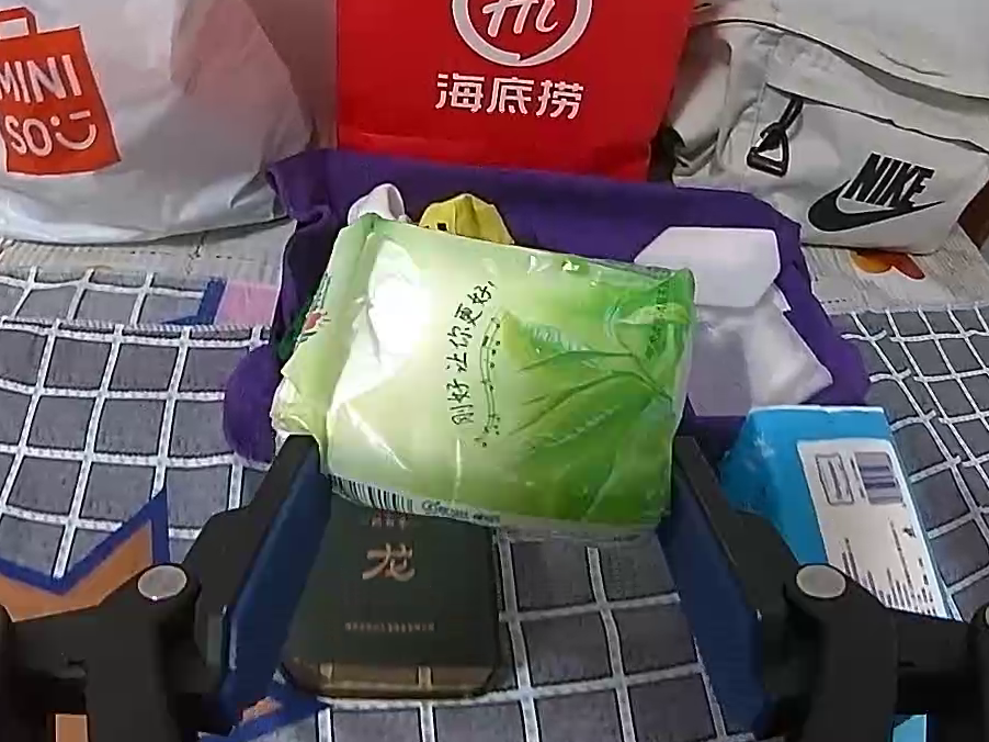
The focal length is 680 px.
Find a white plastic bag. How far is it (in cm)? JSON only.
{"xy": [113, 88], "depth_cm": 30.4}
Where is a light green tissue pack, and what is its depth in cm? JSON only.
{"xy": [497, 385], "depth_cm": 11.4}
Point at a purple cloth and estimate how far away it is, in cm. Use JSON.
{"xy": [588, 216], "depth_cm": 47.7}
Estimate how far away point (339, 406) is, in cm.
11.5
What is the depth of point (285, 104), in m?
0.422
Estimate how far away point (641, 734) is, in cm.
23.9
